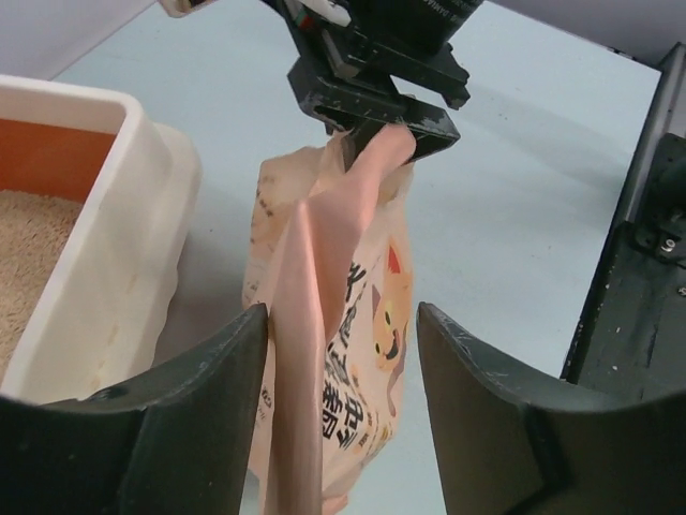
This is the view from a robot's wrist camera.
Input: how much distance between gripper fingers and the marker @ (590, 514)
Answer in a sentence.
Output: There isn't a marker in this view.
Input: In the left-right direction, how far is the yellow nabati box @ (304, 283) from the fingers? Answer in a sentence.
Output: I can't see the yellow nabati box here.
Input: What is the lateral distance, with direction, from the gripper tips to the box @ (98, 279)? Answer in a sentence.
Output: The arm's lateral step to align the jaws with the box @ (98, 279) is 6.4 inches to the left.
